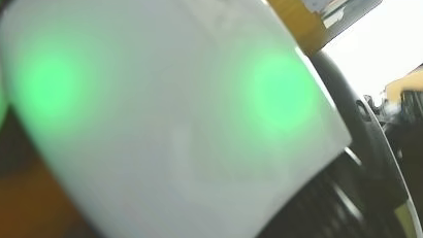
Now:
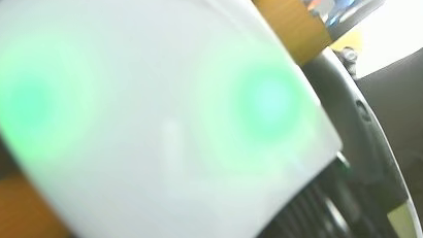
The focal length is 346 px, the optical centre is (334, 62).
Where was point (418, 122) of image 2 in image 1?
hidden
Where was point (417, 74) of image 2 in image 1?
hidden
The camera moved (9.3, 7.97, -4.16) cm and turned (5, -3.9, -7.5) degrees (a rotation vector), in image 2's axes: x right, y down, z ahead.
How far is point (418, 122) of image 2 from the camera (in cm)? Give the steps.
Match in image 1: hidden, so can't triangulate
Estimated depth: about 198.6 cm
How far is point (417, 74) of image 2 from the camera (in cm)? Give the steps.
Match in image 1: hidden, so can't triangulate
Estimated depth: about 199.5 cm
